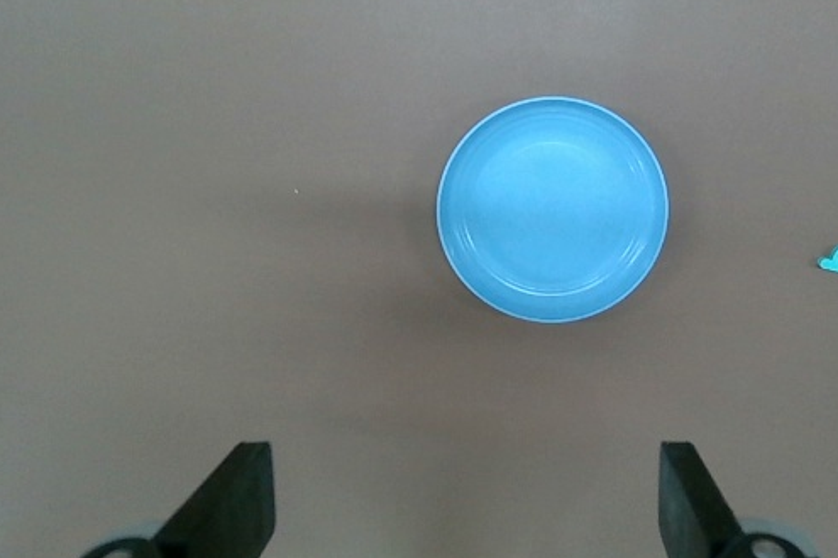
**Exercise: find the lateral displacement from the fingertips to the blue plate at pixel (551, 200).**
right by 1.8 in

**tcp to the blue plate at pixel (551, 200) along the approach axis, how far**
16.3 in

**vertical distance from gripper axis to the blue plate at pixel (551, 200) (tool frame)?**
up by 1.3 in

